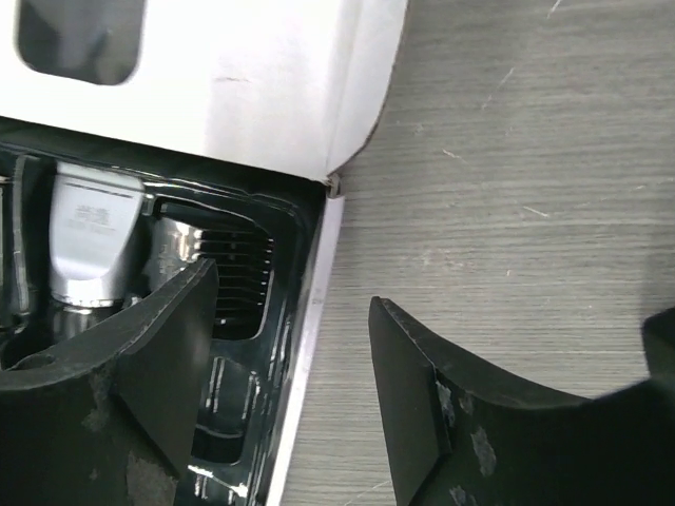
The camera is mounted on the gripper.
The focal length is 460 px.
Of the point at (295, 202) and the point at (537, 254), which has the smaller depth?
point at (295, 202)
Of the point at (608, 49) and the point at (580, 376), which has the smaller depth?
point at (608, 49)
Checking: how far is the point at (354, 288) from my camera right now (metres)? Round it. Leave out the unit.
0.23
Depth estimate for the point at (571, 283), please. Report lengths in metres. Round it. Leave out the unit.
0.23
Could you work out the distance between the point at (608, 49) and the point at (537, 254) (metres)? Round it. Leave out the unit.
0.09
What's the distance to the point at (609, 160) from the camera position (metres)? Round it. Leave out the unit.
0.21
